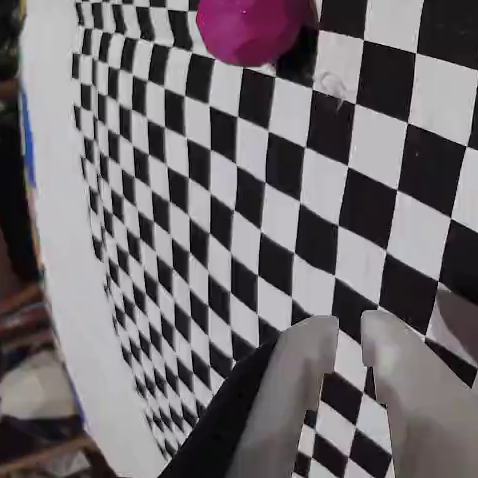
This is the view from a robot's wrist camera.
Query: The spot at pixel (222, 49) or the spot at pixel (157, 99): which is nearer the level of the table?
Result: the spot at pixel (157, 99)
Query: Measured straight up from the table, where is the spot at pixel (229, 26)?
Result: ~2.8 cm
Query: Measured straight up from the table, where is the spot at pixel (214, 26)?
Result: ~3.0 cm
